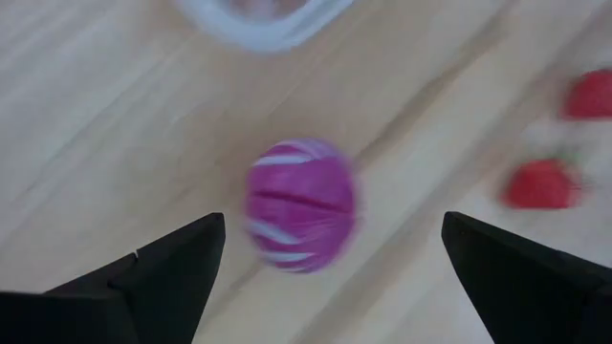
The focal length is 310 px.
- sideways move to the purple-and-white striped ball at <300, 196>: Left: 1.3cm.
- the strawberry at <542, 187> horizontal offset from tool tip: Right: 12.2cm.
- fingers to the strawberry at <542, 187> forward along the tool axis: 6.4cm.
